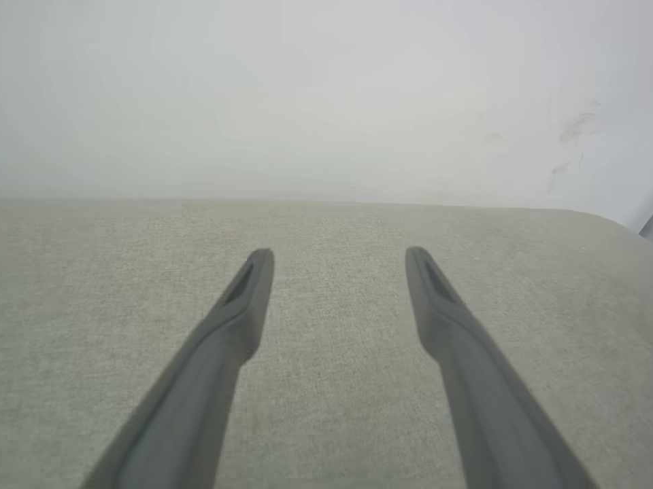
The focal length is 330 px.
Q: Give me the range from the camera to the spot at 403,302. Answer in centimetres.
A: 26.0 centimetres from the camera.
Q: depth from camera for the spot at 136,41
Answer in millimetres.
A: Maybe 399 millimetres.
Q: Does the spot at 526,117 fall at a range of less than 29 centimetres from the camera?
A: No.
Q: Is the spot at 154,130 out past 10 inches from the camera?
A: Yes.
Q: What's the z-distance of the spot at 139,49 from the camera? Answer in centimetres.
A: It's about 40.4 centimetres away.
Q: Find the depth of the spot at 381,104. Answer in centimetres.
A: It's 51.0 centimetres away.
